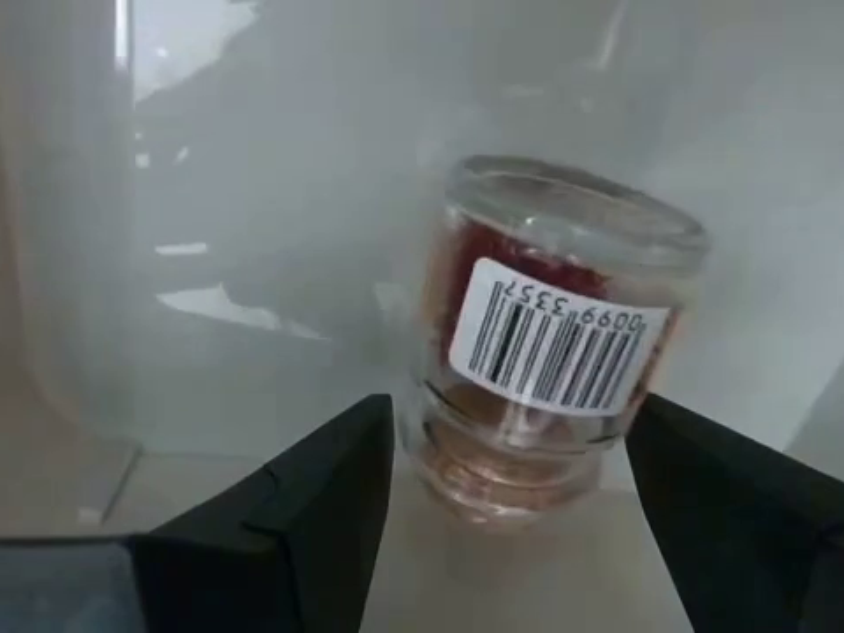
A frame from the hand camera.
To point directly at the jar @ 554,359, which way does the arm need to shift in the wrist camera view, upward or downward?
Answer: Up.
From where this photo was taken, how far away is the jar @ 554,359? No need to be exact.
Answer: 3 in.
